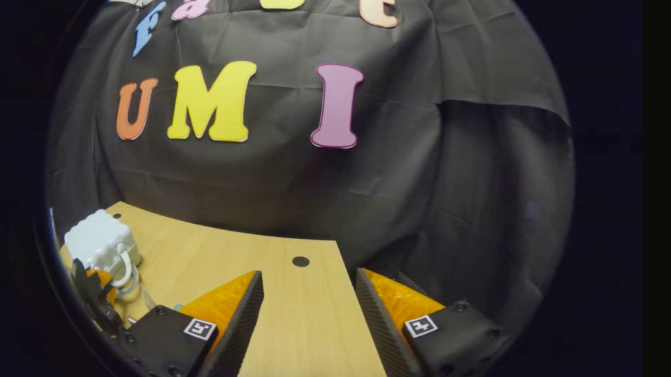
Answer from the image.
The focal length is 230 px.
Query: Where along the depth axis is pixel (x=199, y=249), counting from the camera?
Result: 58.8 cm.
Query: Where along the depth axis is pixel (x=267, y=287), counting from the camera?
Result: 50.3 cm.
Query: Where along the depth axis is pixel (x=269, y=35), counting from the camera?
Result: 60.3 cm.
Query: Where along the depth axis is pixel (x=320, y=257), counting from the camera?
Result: 69.7 cm.
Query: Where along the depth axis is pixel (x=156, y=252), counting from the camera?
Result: 49.0 cm.
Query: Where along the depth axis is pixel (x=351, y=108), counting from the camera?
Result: 71.5 cm.
